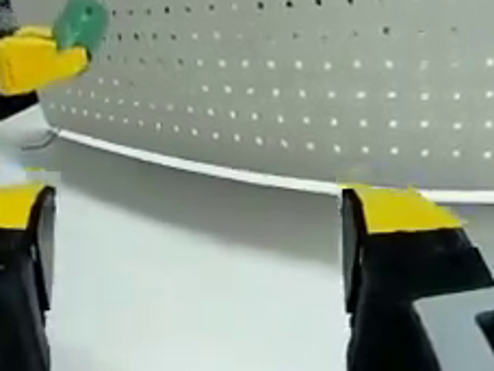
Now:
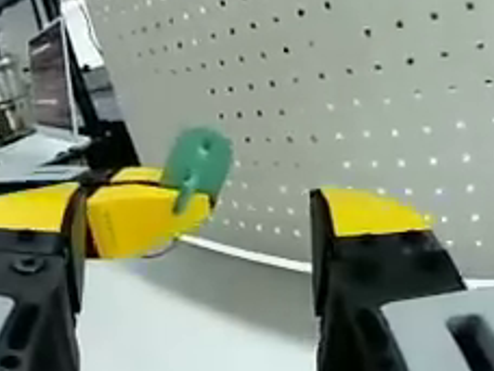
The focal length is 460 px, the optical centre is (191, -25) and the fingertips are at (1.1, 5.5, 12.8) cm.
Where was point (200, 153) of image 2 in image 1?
[83, 18]
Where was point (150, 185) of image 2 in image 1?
[42, 38]
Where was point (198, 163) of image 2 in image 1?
[80, 24]
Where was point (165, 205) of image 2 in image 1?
[51, 50]
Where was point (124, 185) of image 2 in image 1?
[22, 37]
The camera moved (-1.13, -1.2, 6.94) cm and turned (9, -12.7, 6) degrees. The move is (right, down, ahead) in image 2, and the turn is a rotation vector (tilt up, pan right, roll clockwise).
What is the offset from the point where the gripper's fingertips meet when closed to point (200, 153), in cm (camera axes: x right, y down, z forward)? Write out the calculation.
Match in image 1: (83, 18)
Lens distortion: too large to triangulate
Estimated depth ≈ 17.4 cm
Right of the camera ≈ 0.4 cm
Down from the camera ≈ 7.1 cm
Offset = (right, down, depth) - fingertips = (0.4, 7.1, 17.4) - (1.1, 5.5, 12.8) = (-0.7, 1.6, 4.6) cm
Between the fingers? no
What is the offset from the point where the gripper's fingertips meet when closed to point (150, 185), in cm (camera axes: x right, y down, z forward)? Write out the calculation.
Match in image 1: (42, 38)
Lens distortion: too large to triangulate
Estimated depth ≈ 18.0 cm
Right of the camera ≈ -1.7 cm
Down from the camera ≈ 8.9 cm
Offset = (right, down, depth) - fingertips = (-1.7, 8.9, 18.0) - (1.1, 5.5, 12.8) = (-2.8, 3.4, 5.2) cm
Between the fingers? no
